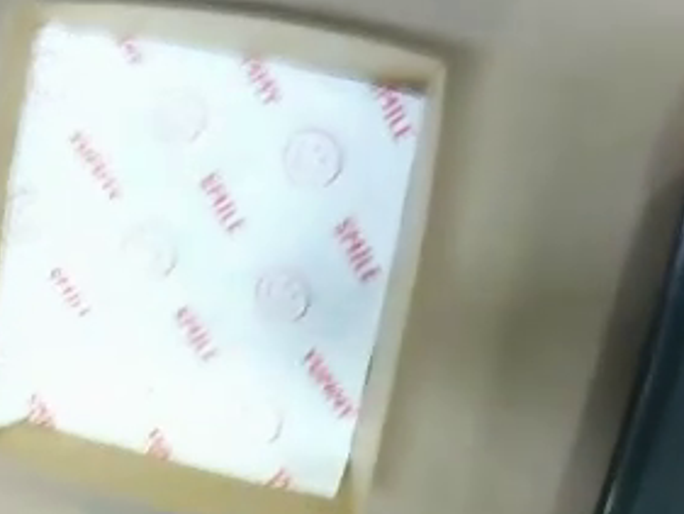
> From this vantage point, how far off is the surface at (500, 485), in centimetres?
I'd say 27.2 cm.
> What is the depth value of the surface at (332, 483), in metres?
The surface at (332, 483) sits about 0.281 m away.
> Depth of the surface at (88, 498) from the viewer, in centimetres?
Around 30.1 cm.
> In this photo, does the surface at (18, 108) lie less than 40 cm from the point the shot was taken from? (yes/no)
Yes.
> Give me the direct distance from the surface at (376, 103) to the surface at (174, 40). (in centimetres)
Best guess: 6.5 cm.
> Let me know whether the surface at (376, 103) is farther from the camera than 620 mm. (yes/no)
No.
